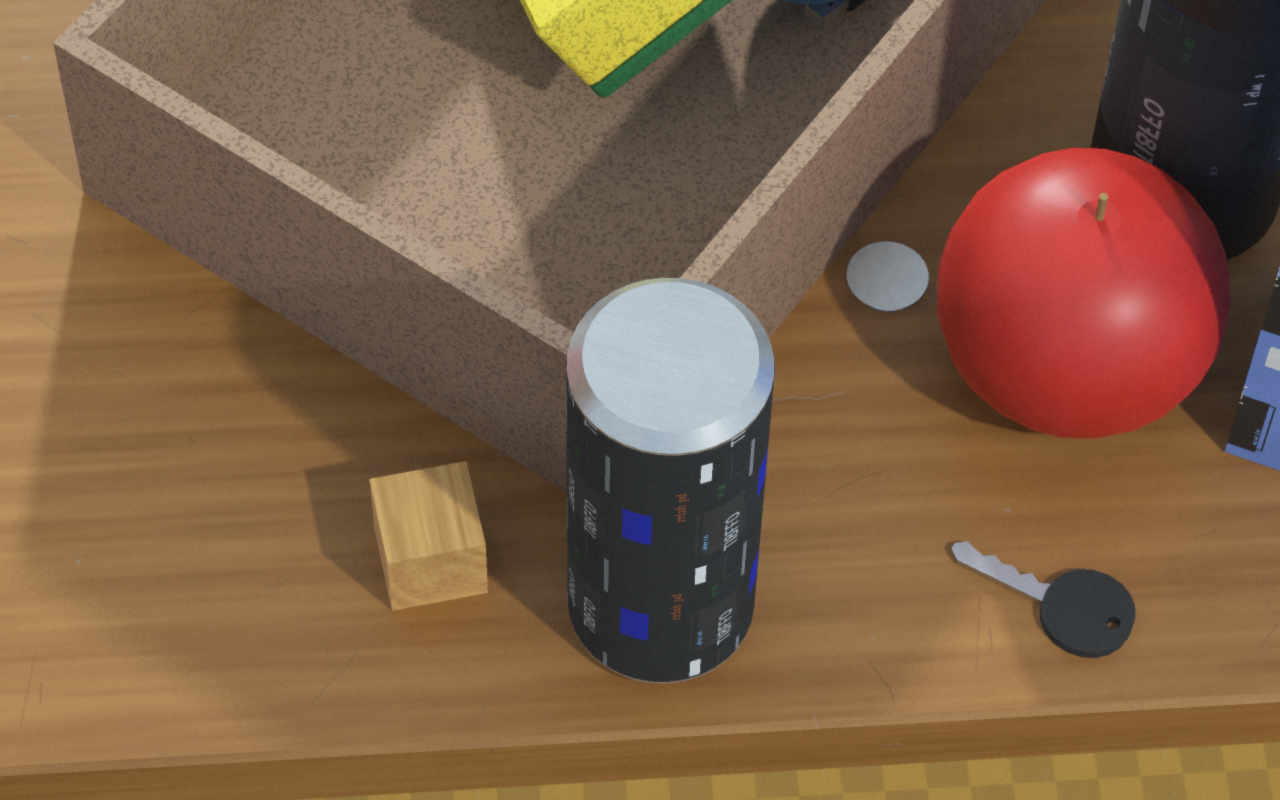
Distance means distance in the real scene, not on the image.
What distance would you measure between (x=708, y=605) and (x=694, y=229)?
0.158 m

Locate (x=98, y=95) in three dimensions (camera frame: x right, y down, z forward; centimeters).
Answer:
(-15.7, -8.8, 104.2)

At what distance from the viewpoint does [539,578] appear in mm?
1031

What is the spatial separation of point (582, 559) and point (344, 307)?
0.123 meters

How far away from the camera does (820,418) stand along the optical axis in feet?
3.478

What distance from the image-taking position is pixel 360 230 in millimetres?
1003

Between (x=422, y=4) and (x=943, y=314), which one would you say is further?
(x=422, y=4)

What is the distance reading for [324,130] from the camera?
110.9cm

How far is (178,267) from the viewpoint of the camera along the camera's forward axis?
1085 mm

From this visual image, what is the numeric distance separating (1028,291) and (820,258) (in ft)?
0.307

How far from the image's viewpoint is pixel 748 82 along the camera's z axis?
112.1cm

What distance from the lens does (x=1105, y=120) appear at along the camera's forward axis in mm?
1067

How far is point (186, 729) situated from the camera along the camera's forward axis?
3.293 feet

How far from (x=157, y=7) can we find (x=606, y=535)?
23.3 cm

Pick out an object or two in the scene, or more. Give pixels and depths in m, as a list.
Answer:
- cube (429, 535): 1.006 m
- can (666, 476): 0.911 m

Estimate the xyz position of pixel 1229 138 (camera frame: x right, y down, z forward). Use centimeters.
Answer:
(17.0, -7.5, 103.4)
